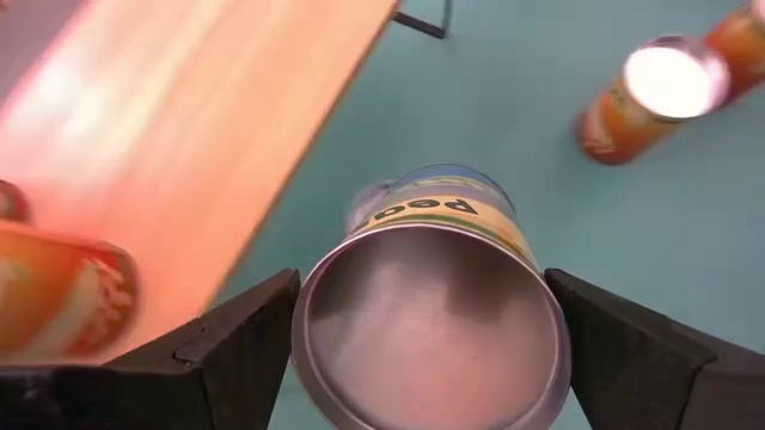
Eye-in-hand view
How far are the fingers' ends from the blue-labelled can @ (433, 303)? 0.007 m in a straight line.
